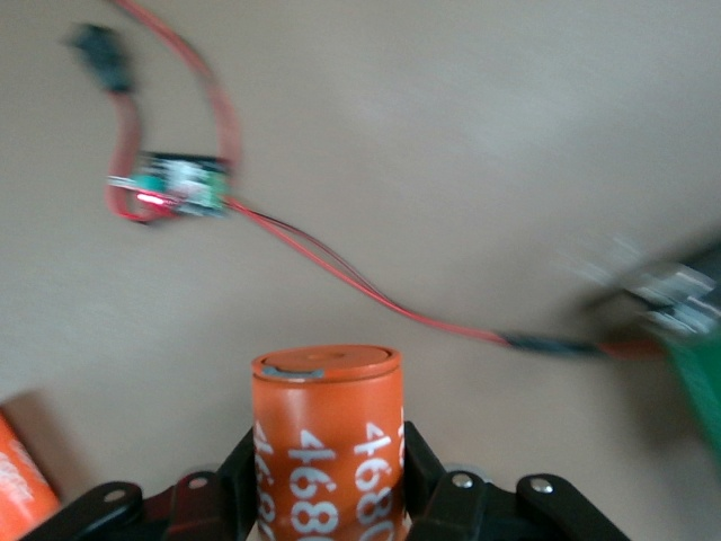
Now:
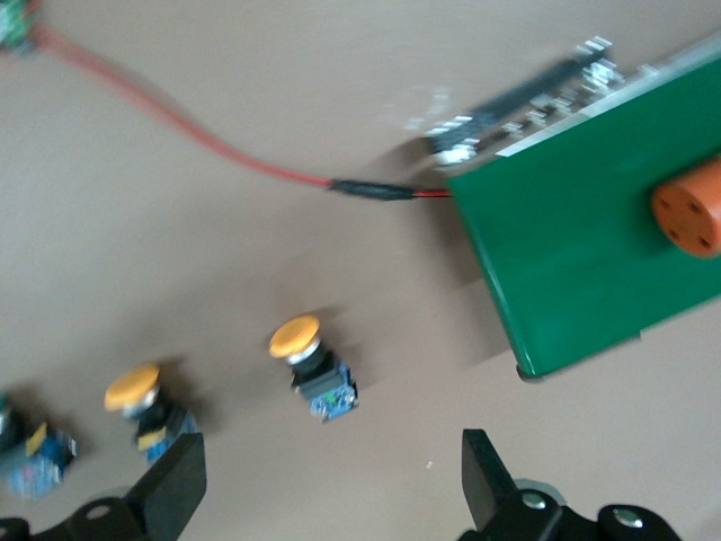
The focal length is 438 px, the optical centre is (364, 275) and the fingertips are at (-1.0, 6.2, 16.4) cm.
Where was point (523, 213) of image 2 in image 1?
out of view
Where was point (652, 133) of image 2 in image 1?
out of view
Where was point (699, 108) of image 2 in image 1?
out of view
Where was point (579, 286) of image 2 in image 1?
out of view
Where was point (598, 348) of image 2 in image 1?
out of view
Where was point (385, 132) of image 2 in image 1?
[556, 281]
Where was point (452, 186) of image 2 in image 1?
[676, 353]
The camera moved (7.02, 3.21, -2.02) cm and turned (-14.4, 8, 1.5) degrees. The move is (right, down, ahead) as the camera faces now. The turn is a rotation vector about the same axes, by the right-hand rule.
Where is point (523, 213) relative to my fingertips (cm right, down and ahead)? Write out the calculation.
Match in image 1: out of view, so can't triangulate
Depth ≈ 25.0 cm
Right of the camera = (x − centre x) × depth ÷ focal length = (523 − 364) × 25.0 ÷ 438 = 9.1 cm
Down from the camera = (y − centre y) × depth ÷ focal length = (213 − 275) × 25.0 ÷ 438 = -3.5 cm
Offset = (right, down, depth) − fingertips = (9.1, -3.5, 25.0) − (-1.0, 6.2, 16.4) = (10.1, -9.7, 8.6) cm
Between the fingers? no
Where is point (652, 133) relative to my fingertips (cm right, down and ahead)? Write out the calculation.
Match in image 1: out of view, so can't triangulate
Depth ≈ 23.8 cm
Right of the camera ≈ 15.9 cm
Down from the camera ≈ -7.8 cm
Offset = (right, down, depth) − fingertips = (15.9, -7.8, 23.8) − (-1.0, 6.2, 16.4) = (16.9, -14.0, 7.4) cm
Between the fingers? no
